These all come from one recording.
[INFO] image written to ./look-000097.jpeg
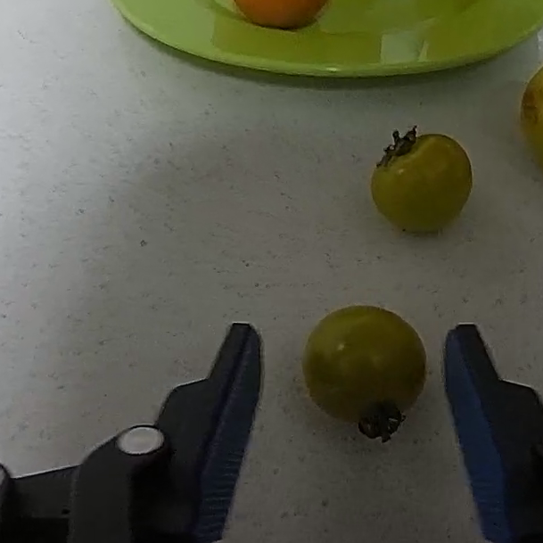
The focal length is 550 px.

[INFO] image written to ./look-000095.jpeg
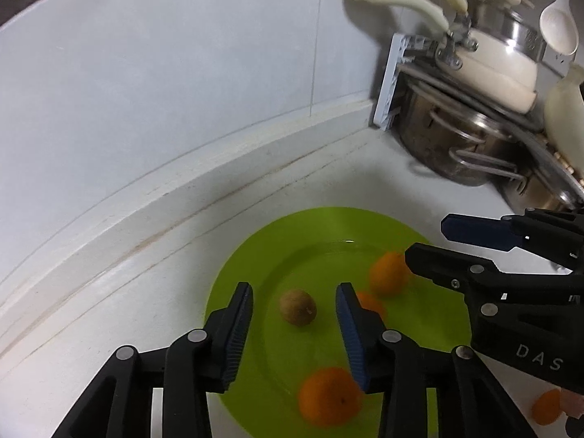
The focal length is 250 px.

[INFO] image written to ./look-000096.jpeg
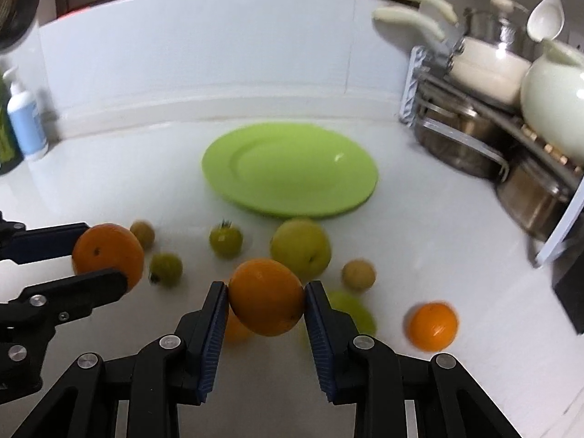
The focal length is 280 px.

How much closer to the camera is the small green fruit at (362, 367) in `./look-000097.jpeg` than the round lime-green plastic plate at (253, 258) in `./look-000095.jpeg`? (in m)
0.089 m
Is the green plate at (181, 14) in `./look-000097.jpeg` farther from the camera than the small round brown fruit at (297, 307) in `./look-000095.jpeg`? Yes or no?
Yes
